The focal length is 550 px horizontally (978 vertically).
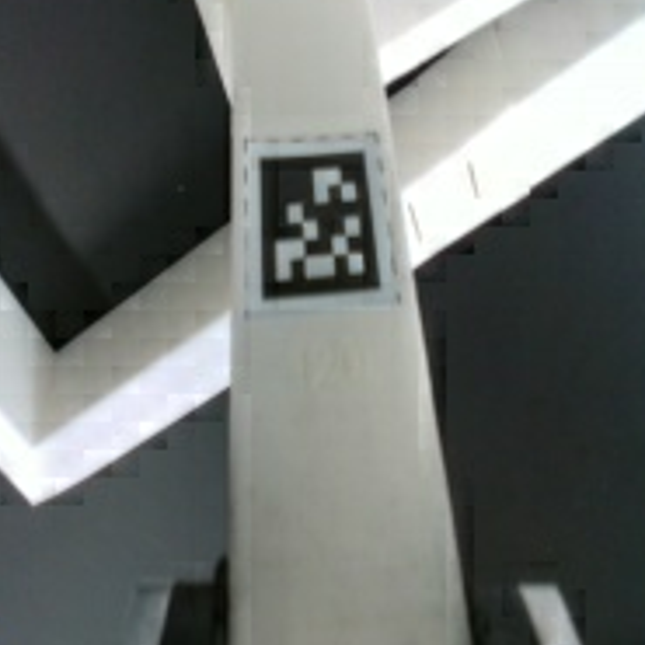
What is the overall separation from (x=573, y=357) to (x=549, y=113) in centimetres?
11.2

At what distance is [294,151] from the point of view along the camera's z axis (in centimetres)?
10.0

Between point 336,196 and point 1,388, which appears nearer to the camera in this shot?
point 336,196

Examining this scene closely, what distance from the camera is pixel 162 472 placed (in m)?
0.291

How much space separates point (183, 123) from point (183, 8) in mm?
26

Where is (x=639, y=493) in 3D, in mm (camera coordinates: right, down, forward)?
(175, 53, 308)

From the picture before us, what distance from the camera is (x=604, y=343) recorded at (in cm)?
25.6

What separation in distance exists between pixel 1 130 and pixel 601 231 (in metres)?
0.234

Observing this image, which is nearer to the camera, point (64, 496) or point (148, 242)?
point (148, 242)

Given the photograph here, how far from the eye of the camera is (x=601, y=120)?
0.171m

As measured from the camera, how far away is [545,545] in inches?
12.96

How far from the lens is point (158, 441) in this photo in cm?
27.9

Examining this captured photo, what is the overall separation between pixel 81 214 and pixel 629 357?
245mm

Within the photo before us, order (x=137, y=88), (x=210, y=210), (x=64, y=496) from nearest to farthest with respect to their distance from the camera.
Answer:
(x=137, y=88) → (x=210, y=210) → (x=64, y=496)

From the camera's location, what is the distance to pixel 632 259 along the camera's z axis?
0.235 metres

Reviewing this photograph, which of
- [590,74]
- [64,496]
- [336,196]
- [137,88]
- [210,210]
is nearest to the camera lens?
[336,196]

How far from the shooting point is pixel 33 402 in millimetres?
233

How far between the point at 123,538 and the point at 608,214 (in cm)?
26.5

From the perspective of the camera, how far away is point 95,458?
9.26 inches

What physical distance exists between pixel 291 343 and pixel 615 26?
0.126 metres

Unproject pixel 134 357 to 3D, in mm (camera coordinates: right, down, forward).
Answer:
(-76, 8, 221)

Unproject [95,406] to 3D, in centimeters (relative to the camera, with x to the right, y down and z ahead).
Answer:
(-9.3, 1.9, 22.3)

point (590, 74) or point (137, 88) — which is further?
point (137, 88)
